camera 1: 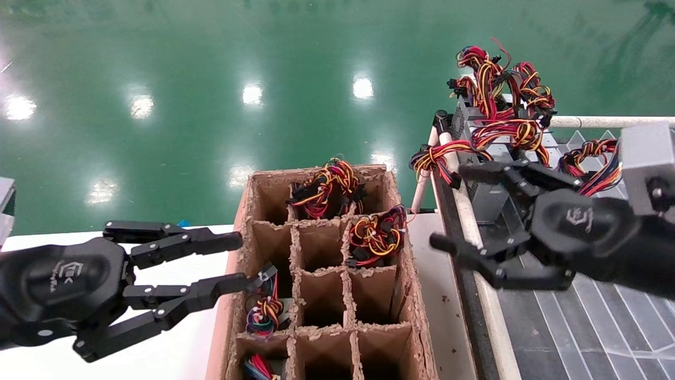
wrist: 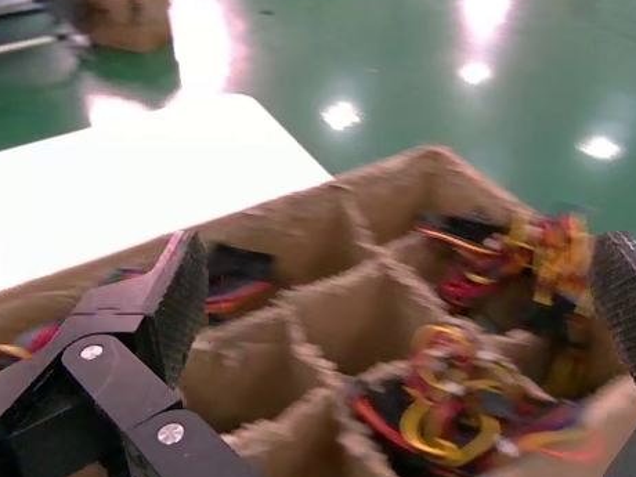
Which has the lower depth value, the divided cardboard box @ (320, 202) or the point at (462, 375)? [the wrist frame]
the point at (462, 375)
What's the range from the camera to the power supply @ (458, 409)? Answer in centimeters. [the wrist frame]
32.3 cm
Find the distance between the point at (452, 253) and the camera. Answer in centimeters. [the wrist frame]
46.6 cm
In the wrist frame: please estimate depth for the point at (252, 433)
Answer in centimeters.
34.5 cm
